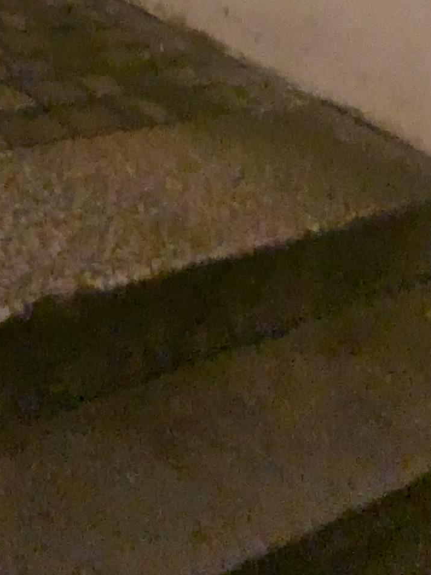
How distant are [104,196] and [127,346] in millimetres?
224

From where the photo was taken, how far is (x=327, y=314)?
56.4 inches

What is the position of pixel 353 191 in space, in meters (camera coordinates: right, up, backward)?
(0.21, 0.14, -1.44)

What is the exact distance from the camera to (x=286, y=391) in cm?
128

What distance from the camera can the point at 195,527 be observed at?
1.04 m

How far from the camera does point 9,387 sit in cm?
109

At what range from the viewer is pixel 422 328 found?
4.85 feet

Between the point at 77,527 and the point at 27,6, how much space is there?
3.97ft

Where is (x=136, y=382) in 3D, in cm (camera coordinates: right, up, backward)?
(-10, -12, -122)

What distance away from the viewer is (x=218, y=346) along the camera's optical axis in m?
1.30

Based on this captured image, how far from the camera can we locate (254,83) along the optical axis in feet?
5.73

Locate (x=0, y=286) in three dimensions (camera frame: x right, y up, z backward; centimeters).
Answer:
(-24, 0, -106)

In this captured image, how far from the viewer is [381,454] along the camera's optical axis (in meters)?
1.20

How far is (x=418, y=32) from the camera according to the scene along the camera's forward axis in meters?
1.54
